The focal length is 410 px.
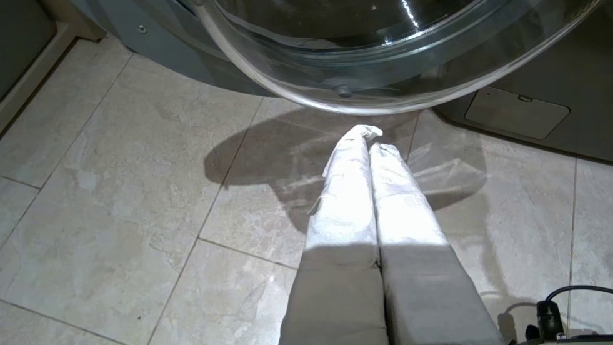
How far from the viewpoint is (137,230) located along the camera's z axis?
78.7 centimetres

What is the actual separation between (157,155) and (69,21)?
381mm

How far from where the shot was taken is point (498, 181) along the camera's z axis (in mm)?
807

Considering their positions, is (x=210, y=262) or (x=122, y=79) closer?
(x=210, y=262)

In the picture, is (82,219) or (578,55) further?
(82,219)

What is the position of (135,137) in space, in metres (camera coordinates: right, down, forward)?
(-0.353, -0.074, 0.879)

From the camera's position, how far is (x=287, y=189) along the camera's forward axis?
0.816 m

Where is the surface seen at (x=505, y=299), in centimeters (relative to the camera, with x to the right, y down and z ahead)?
(35.4, 22.6, 70.2)

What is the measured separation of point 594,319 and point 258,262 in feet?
1.972

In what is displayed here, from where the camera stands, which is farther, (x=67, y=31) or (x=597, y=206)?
(x=67, y=31)

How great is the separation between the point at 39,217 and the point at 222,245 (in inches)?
14.07

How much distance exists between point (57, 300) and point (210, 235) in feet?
0.916

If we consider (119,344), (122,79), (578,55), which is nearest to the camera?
(578,55)

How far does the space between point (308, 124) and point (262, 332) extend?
0.426m

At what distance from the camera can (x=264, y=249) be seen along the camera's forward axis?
763 mm

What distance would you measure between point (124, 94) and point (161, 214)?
0.311m

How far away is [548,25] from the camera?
1.020 feet

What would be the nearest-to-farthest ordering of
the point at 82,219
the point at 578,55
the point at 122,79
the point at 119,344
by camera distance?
the point at 578,55, the point at 119,344, the point at 82,219, the point at 122,79

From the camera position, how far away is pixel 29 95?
3.053ft

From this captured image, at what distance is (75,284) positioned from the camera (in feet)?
2.454

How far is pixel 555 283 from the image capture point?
71.1 centimetres

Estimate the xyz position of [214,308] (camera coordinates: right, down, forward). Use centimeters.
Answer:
(-15.7, 23.5, 71.8)

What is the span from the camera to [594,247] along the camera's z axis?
73.8 cm
